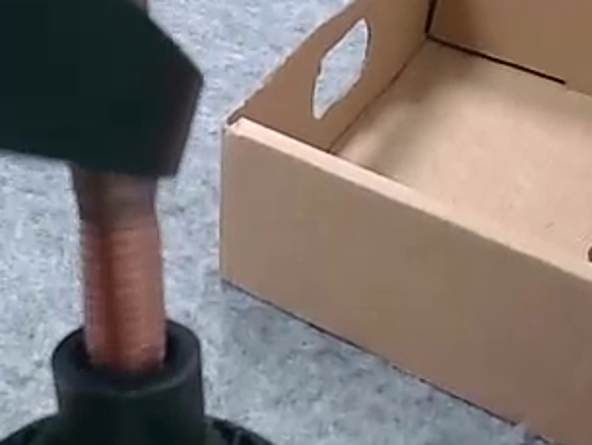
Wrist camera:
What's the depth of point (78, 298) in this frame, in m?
0.284 m

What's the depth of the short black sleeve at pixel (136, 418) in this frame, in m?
0.107 m

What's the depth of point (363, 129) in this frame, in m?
0.366 m

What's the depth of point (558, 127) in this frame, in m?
0.375 m

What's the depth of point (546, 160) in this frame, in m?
0.359 m

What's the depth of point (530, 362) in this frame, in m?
0.243 m

